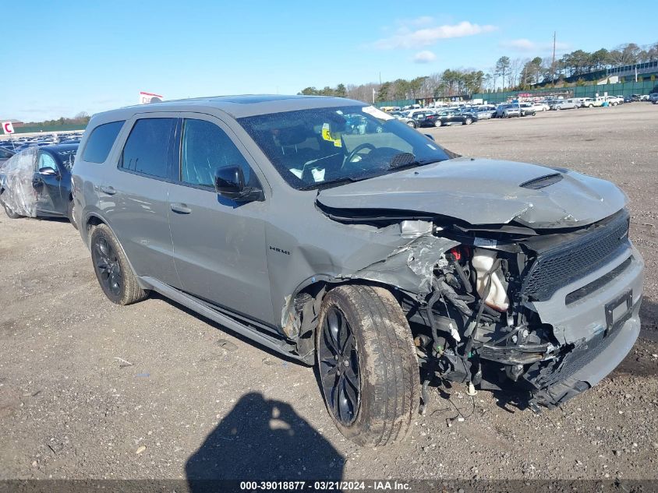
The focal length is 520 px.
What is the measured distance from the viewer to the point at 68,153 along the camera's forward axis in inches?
398

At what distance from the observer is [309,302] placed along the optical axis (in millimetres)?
3371

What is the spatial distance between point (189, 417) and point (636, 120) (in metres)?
33.0

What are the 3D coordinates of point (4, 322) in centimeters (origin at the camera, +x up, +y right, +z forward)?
(-80, -342, 548)

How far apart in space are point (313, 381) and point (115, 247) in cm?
262

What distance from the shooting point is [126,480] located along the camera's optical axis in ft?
9.73

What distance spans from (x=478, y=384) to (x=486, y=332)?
1.13ft

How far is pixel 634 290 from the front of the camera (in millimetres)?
3124

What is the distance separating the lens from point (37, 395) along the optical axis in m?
3.96

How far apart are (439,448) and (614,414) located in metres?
1.11

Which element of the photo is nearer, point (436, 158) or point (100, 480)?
point (100, 480)

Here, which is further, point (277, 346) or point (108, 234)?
point (108, 234)

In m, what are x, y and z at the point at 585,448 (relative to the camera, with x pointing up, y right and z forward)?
(-1.12, 1.42, 2.88)

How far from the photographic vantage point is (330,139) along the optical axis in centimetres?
384

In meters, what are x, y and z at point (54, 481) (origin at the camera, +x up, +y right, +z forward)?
(-1.35, -1.58, 2.99)

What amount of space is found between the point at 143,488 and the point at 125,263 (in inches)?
108

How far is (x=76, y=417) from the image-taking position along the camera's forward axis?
362 cm

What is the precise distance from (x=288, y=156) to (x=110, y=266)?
9.54 ft

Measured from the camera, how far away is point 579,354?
2780mm

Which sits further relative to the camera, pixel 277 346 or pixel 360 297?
pixel 277 346

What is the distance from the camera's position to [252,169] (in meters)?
3.49

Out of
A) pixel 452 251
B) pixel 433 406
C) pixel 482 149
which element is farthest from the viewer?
pixel 482 149

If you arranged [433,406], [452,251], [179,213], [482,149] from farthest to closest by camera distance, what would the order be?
[482,149], [179,213], [433,406], [452,251]
